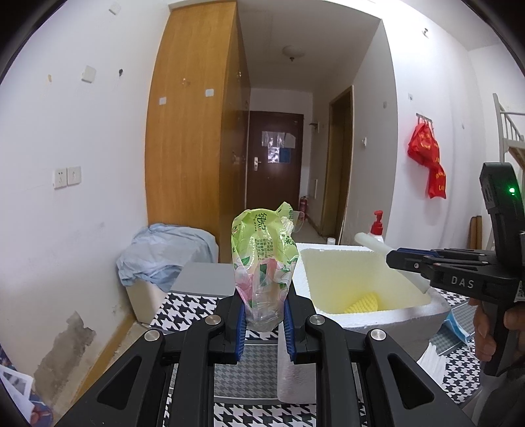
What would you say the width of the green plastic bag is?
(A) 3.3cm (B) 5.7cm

A

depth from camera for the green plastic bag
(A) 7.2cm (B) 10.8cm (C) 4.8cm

B

